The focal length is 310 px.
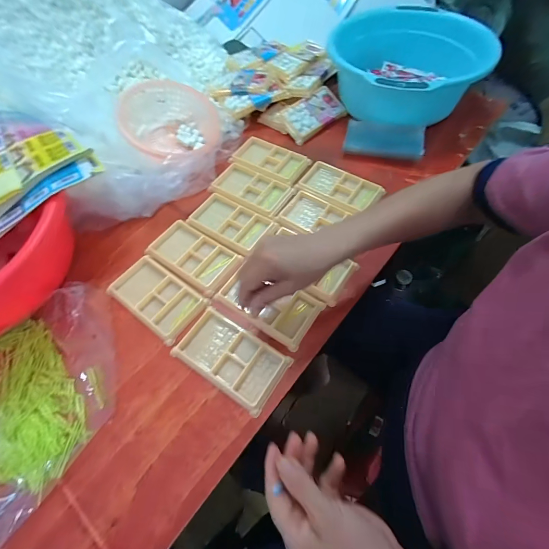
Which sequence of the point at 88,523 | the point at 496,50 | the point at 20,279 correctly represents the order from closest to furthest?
the point at 88,523 < the point at 20,279 < the point at 496,50

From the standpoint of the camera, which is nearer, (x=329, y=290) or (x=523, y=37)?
(x=329, y=290)

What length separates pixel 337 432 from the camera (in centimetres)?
74.6

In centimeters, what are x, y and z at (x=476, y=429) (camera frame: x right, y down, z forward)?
(17.5, 13.4, 26.6)

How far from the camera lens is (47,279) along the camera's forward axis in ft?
1.32

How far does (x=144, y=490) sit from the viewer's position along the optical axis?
328mm

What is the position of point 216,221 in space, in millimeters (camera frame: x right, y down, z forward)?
(-98, -89, 518)

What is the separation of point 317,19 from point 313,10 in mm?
21

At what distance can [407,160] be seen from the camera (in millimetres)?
553

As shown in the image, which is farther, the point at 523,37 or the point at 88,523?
the point at 523,37

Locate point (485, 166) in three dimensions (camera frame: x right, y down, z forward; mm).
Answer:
(239, -122, 349)

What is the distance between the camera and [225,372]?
0.39 metres

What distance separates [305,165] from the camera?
1.879 feet

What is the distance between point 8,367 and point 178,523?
294 mm

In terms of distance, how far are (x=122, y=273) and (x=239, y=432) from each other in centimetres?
28.4

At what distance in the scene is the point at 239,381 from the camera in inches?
14.63

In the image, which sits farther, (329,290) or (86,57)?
(86,57)

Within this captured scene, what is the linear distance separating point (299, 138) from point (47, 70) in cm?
51.5

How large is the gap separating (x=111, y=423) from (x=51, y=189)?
29.7 centimetres

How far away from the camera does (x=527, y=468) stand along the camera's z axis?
207 mm

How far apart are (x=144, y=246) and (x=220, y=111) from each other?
1.019 feet

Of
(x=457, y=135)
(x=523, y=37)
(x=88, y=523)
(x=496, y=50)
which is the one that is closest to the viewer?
(x=88, y=523)

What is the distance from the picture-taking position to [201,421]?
361 mm
